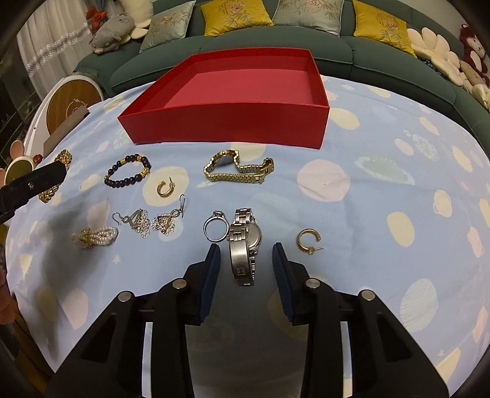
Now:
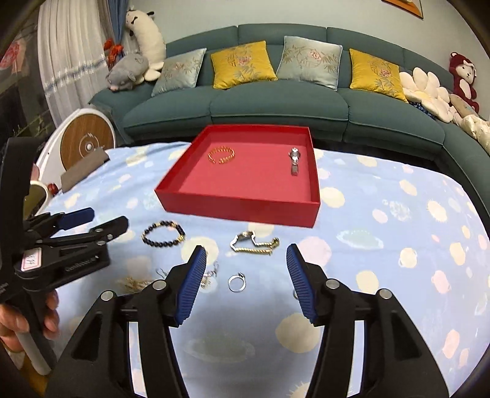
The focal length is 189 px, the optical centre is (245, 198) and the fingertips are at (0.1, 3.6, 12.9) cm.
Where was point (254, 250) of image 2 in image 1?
[237, 176]
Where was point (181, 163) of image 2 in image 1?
[156, 89]
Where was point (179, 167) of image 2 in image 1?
[152, 93]
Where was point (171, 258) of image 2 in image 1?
[132, 198]
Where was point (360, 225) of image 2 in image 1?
[382, 153]
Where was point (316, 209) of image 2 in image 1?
[324, 120]
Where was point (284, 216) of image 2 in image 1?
[281, 132]
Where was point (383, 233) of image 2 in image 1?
[411, 167]
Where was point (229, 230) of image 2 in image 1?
[205, 153]
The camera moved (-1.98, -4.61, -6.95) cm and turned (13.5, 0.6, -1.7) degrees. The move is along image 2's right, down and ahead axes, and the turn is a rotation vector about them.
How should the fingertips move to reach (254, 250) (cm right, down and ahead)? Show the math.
Match in image 1: (237, 176)
Lens distortion: small
With the camera's turn undone = (237, 176) rotated by (-13.5, -0.6, 1.7) degrees = (235, 220)
Shift in y = 220 - 250 = -30 px
Pixels from centre = 220 - 198 = 22 px
Depth = (focal length × move down - pixels from centre × move ahead) / shift = (189 × (-4.61) - 22 × (-6.95)) / (-30) = (-871.29 - (-152.9)) / (-30) = -718.39 / (-30) = 23.9 cm
Right of the camera ≈ 1.2 cm
Down from the camera ≈ 6.8 cm
Offset = (right, down, depth) - fingertips = (1.2, 6.8, 23.9) - (0.1, 3.6, 12.9) = (1.1, 3.2, 11.0) cm
Between the fingers? no
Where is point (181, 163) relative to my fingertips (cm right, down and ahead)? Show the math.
Match in image 1: (156, 89)
Lens distortion: too large to triangulate
Depth ≈ 33.5 cm
Right of the camera ≈ -11.9 cm
Down from the camera ≈ -6.6 cm
Offset = (right, down, depth) - fingertips = (-11.9, -6.6, 33.5) - (0.1, 3.6, 12.9) = (-12.0, -10.2, 20.6) cm
Between the fingers? no
